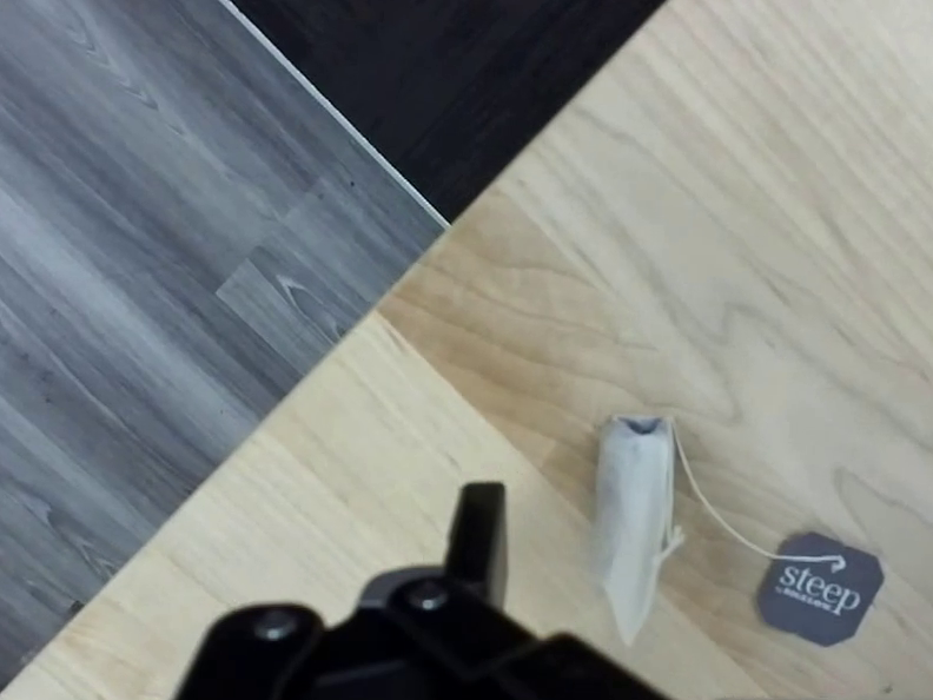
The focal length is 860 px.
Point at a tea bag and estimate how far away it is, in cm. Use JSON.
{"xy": [634, 520], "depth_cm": 19.4}
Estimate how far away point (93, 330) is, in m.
1.111
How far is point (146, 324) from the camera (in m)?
1.107
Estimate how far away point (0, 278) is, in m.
1.100
